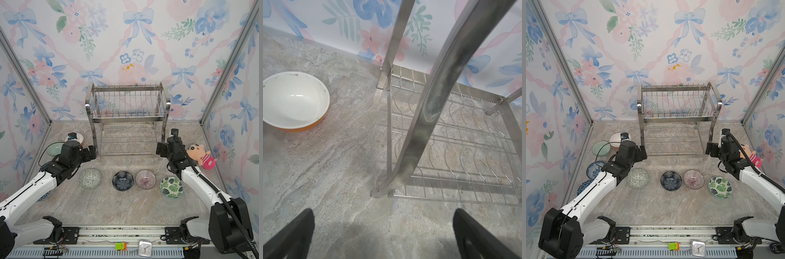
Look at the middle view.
L/R offset from the jaws to the orange-and-white bowl at [291, 101]: left: 19 cm
the orange-and-white bowl at [291, 101] vertical displacement from gripper boresight, wrist camera: up: 1 cm
forward TCP travel left to the orange-and-white bowl at [291, 101]: 23 cm
